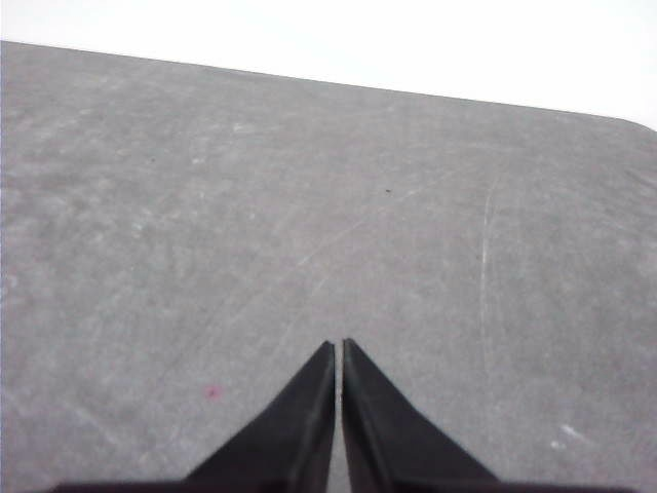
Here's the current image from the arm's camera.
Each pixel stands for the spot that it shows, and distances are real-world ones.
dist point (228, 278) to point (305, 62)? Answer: Around 17.4 inches.
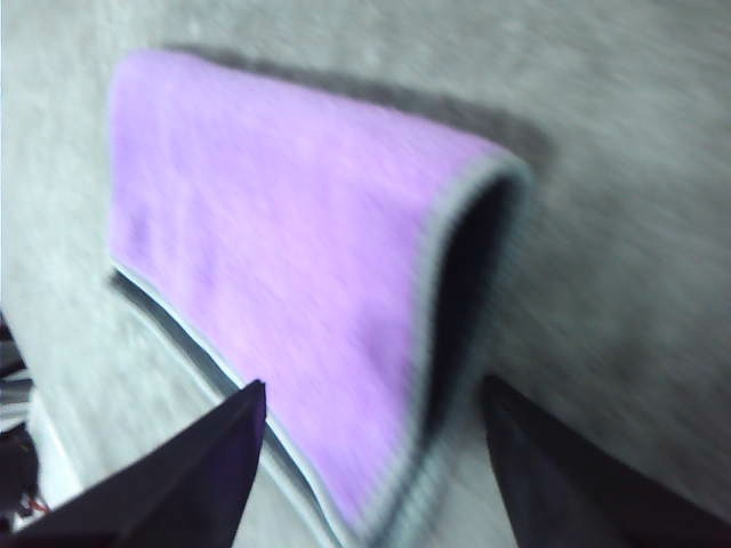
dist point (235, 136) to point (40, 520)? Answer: Around 5.1 inches.
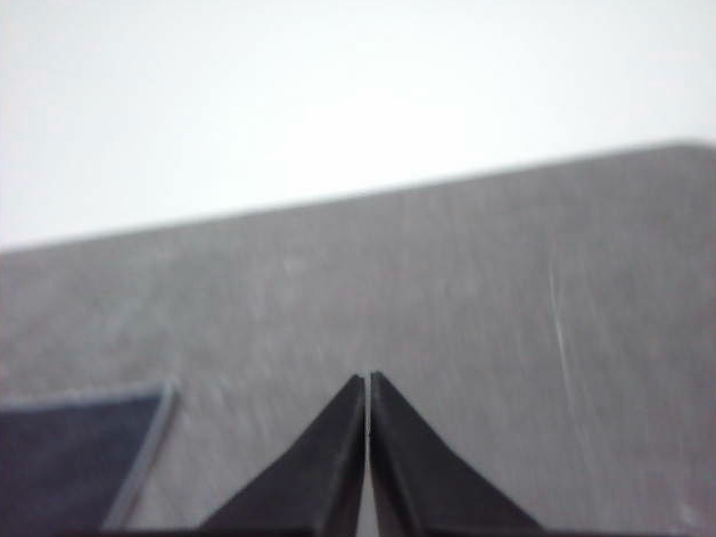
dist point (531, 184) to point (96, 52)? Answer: Around 22.8 inches.
